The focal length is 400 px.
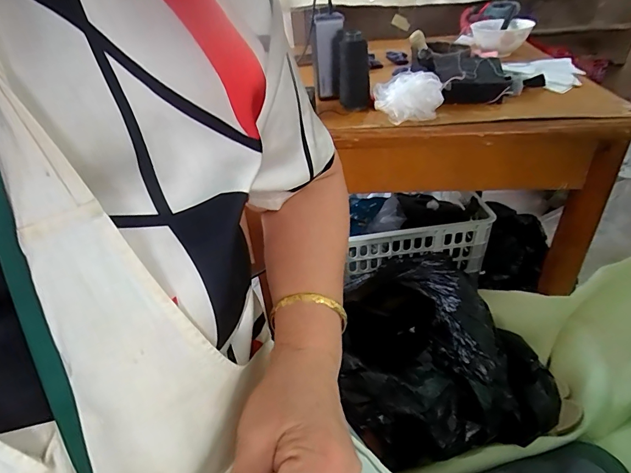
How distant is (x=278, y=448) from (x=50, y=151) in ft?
0.596

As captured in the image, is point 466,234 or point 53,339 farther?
point 466,234

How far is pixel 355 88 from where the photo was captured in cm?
63.3

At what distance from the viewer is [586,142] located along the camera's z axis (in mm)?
565

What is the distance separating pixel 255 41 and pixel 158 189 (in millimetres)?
88

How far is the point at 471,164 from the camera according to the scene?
1.973 feet

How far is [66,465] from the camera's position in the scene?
175 millimetres

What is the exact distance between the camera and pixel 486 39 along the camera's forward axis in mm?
857

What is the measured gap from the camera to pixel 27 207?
0.459 feet

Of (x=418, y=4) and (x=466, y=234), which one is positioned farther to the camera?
(x=418, y=4)

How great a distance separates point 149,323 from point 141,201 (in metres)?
0.056

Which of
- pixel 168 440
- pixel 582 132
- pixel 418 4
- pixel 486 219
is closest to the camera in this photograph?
pixel 168 440

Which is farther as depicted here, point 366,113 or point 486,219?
point 486,219

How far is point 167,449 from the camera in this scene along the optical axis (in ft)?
0.676

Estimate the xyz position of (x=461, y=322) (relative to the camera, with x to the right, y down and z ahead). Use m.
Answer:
(0.229, 0.136, 0.625)

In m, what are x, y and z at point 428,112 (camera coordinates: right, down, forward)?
(0.164, -0.181, 0.580)

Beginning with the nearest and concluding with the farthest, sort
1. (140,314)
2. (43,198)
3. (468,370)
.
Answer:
(43,198), (140,314), (468,370)

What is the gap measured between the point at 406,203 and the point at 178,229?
0.879 metres

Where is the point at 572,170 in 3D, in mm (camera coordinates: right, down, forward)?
(378, -97, 585)

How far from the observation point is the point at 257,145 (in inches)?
8.75

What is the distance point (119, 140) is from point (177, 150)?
3.1 centimetres

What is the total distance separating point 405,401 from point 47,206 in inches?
21.41

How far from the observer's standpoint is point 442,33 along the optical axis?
107.4cm
